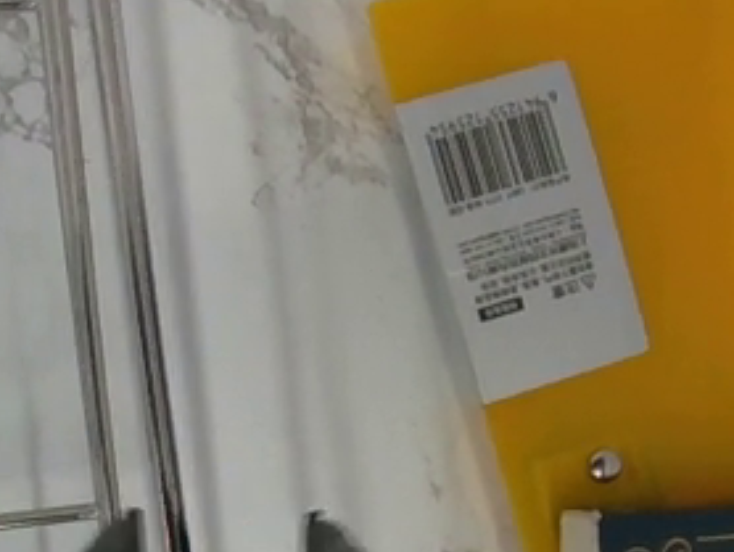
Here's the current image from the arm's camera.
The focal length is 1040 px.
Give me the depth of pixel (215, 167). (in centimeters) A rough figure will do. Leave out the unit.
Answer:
25
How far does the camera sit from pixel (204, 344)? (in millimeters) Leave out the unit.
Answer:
245
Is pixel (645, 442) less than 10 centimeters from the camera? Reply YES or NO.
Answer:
NO.
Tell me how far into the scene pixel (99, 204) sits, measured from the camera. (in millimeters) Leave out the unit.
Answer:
243
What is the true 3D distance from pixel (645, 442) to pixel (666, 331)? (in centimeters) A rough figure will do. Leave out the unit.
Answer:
3
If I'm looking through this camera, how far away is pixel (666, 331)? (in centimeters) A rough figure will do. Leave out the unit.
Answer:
26
